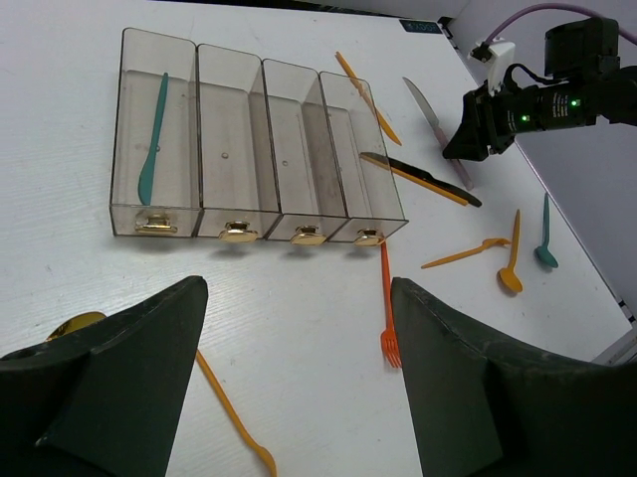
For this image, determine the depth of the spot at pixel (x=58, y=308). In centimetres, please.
I'd say 34.5 centimetres.
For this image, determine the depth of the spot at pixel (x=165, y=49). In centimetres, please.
I'd say 45.0 centimetres.
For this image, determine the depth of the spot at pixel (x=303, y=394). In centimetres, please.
I'd say 39.8 centimetres.
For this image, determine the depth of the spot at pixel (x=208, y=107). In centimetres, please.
I'd say 49.6 centimetres.
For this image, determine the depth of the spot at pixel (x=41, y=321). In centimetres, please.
I'd say 33.6 centimetres.
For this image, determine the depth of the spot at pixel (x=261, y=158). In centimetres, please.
I'd say 49.4 centimetres.
